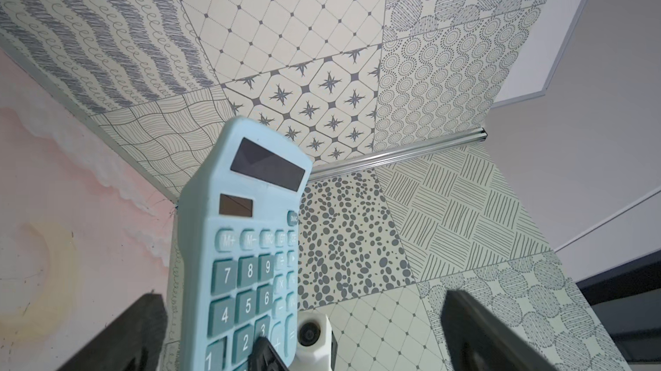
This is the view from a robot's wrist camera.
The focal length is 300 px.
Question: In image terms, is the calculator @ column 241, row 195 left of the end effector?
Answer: yes

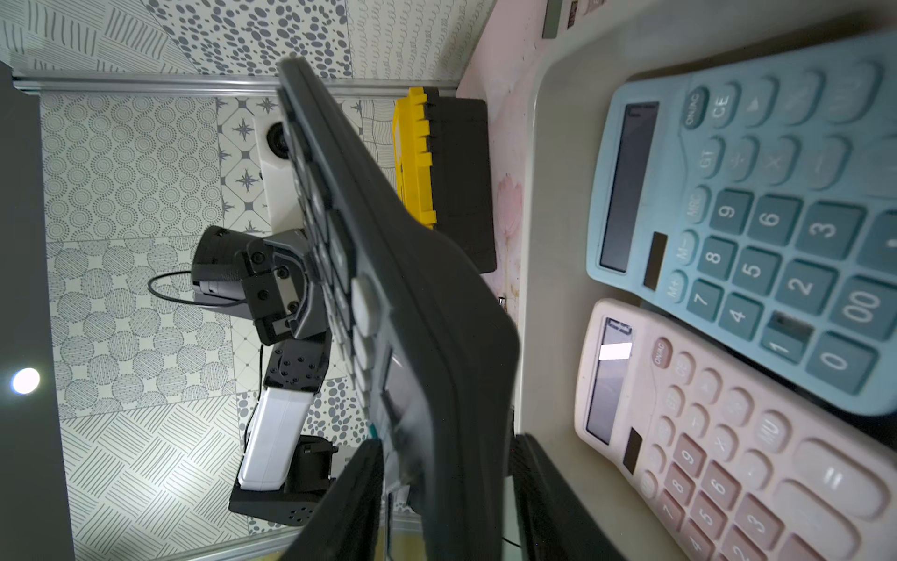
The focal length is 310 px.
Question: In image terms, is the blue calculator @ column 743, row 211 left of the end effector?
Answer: no

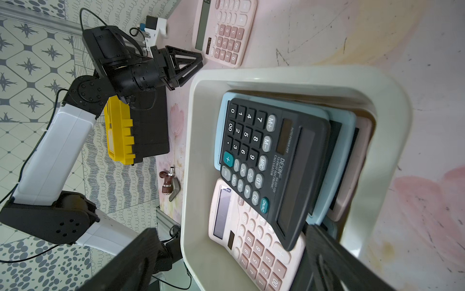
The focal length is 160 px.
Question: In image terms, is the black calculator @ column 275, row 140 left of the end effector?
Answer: no

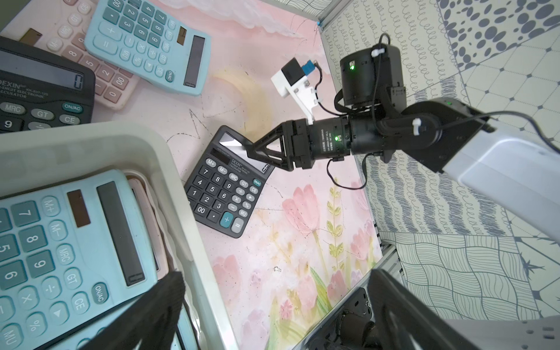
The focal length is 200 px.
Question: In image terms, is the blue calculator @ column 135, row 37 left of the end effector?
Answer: yes

